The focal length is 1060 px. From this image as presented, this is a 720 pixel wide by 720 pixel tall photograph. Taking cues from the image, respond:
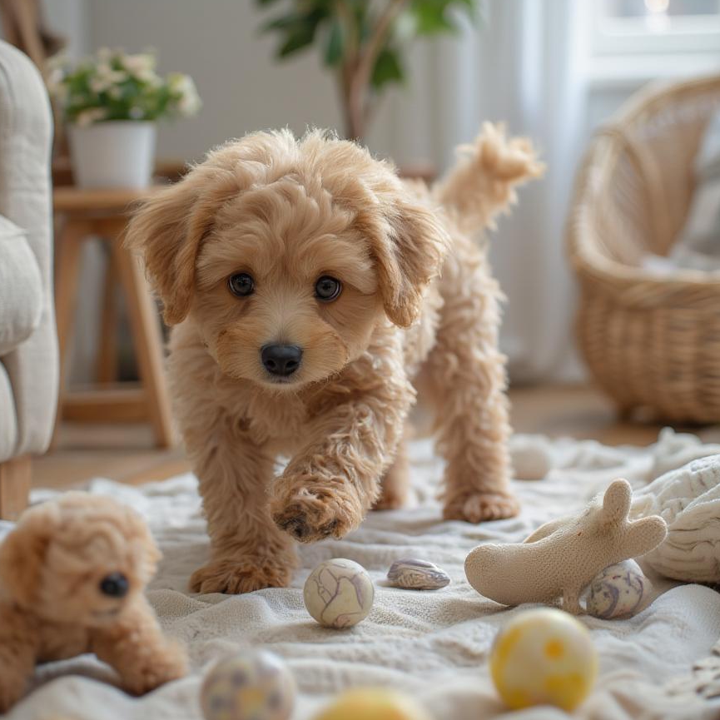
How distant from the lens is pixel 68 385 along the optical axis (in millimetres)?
5014

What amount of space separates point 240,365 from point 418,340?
53 centimetres

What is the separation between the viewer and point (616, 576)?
168 cm

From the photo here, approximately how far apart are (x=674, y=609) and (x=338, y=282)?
764 mm

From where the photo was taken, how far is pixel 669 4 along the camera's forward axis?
5.21 metres

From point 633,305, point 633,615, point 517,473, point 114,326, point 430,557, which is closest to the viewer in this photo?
point 633,615

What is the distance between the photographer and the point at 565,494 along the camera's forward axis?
2.66 metres

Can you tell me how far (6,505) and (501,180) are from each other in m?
1.38

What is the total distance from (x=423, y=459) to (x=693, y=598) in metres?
1.59

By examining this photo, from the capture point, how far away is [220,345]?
1.84 metres

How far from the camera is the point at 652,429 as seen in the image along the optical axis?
387 centimetres

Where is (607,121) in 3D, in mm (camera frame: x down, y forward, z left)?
(-1018, 4518, -1057)

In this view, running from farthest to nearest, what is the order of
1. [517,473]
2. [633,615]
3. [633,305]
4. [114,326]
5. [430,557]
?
1. [114,326]
2. [633,305]
3. [517,473]
4. [430,557]
5. [633,615]

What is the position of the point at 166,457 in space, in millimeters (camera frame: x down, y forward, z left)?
(323, 3493, 640)

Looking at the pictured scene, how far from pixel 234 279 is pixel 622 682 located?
914mm

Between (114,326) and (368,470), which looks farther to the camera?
(114,326)

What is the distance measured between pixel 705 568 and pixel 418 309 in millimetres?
667

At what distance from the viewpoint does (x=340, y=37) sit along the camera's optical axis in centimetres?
422

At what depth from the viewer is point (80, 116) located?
138 inches

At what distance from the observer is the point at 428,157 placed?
4.98 metres

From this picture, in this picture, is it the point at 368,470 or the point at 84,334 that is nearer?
the point at 368,470

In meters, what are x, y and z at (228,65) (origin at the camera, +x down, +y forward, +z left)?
(-1.46, 5.19, 0.65)

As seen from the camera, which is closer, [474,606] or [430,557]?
[474,606]
